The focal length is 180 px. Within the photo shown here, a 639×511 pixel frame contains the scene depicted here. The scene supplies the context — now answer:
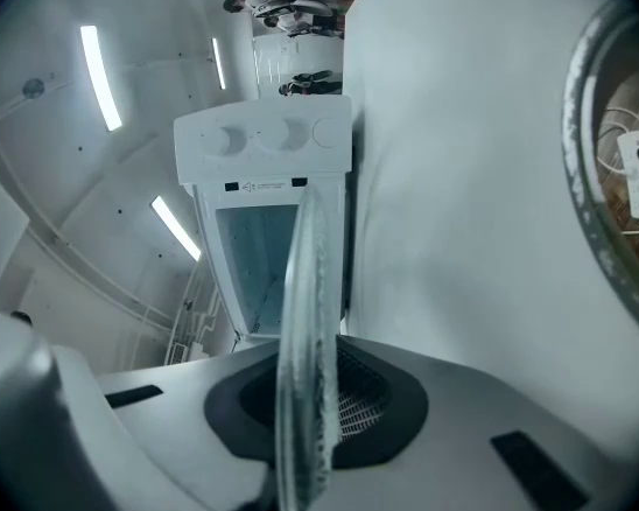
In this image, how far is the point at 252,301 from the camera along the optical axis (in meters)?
0.41

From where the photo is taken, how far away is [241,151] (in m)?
0.19

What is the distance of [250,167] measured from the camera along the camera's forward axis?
0.20 metres

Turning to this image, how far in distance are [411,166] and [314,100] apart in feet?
0.49

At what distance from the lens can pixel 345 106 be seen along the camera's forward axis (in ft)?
0.55

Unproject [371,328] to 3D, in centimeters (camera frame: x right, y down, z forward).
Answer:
(6.1, 8.7, 19.6)

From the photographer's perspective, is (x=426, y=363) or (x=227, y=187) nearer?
(x=426, y=363)

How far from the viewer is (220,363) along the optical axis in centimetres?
6.6

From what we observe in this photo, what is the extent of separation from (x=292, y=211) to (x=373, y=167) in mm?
363

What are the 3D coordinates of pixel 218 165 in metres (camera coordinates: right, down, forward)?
(-0.130, -0.116, 0.195)

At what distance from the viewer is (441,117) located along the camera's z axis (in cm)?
6.4

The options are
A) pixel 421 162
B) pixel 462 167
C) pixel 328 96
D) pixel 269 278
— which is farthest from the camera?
pixel 269 278

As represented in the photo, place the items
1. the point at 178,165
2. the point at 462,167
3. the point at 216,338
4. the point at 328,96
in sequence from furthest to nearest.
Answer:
1. the point at 216,338
2. the point at 178,165
3. the point at 328,96
4. the point at 462,167

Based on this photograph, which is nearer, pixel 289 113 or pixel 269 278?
pixel 289 113

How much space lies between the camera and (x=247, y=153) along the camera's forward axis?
18.9 cm

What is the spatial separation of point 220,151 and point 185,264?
3.60 metres

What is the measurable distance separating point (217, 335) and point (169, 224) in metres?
2.11

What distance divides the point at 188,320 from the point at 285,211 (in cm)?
312.1

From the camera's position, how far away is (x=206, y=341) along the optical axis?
8.903 ft

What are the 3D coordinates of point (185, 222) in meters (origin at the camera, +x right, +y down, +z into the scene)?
(-2.546, -0.627, 2.872)

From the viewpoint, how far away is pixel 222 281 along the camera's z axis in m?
0.30

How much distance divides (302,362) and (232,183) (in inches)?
9.85

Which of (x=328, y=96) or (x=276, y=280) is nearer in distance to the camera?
(x=328, y=96)
